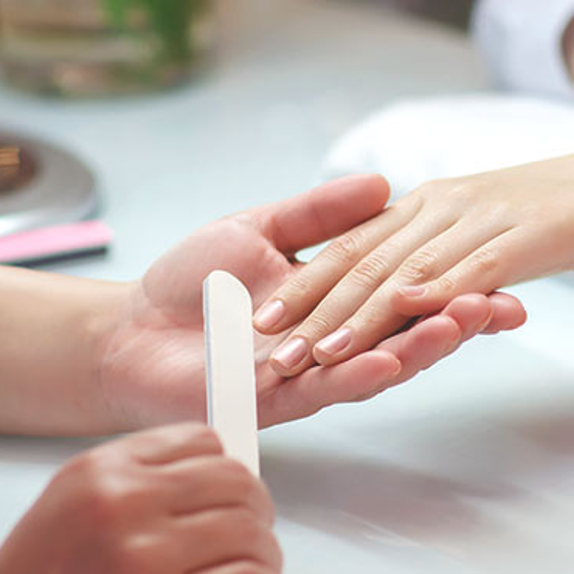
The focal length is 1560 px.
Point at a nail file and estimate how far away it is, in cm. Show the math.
Location: (231, 366)
Edge pixels: (222, 272), (255, 475)
Size in the image = √((255 - 222)² + (475 - 272)²) = 206 px
Real size ≈ 8.3 cm
Distance from the camera = focal length · real size / size in the image = 1560 · 8.3 / 206 = 62.9 cm
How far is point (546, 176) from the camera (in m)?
0.745
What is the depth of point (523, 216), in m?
0.719
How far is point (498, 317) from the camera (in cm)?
67.4
